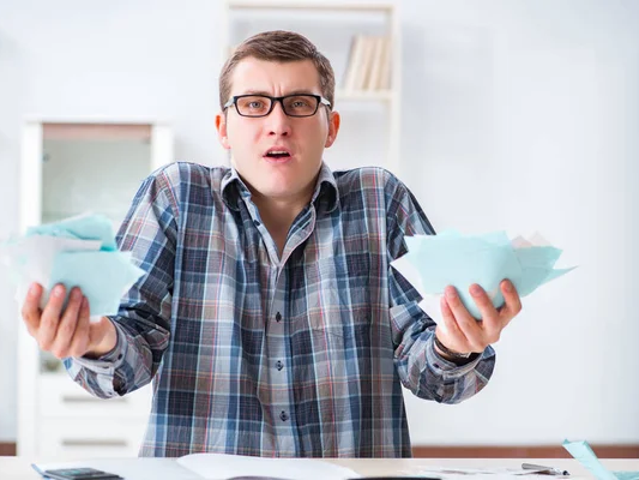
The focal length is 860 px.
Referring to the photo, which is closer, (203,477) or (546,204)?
(203,477)

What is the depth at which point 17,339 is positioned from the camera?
367 cm

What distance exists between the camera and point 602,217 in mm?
3871

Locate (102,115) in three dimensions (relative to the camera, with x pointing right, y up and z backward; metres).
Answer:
(-0.93, 0.53, -3.69)

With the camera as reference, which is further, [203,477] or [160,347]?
[160,347]

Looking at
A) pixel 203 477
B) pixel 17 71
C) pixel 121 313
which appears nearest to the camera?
pixel 203 477

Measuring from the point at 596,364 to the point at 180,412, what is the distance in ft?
9.48

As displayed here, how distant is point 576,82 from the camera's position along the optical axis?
3.86 meters

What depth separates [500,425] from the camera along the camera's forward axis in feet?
12.5

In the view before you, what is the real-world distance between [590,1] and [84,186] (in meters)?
2.35

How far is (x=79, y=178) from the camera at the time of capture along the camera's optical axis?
3388mm

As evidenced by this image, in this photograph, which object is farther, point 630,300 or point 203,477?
point 630,300

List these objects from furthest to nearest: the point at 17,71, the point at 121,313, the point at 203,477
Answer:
the point at 17,71
the point at 121,313
the point at 203,477

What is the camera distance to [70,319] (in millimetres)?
1017

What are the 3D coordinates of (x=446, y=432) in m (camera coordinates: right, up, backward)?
(0.56, -0.85, -3.80)

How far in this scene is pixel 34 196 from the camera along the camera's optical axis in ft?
11.0

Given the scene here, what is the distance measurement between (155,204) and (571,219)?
9.13ft

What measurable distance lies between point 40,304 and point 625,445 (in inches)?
135

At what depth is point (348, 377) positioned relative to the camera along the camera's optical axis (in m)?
1.44

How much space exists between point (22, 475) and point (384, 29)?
308cm

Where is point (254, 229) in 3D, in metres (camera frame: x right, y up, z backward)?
(-0.11, 0.02, -1.49)

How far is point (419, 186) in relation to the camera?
3.79 metres

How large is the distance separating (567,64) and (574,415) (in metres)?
1.57
